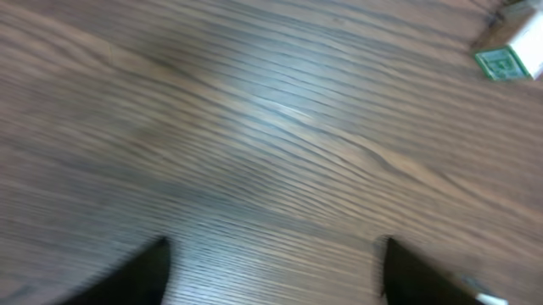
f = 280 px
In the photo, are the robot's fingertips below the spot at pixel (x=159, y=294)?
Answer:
no
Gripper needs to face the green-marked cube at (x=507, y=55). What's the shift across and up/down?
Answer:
right by 16.0 cm; up by 5.1 cm
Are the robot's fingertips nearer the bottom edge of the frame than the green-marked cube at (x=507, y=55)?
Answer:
yes
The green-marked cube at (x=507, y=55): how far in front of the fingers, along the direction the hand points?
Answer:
12.5 cm
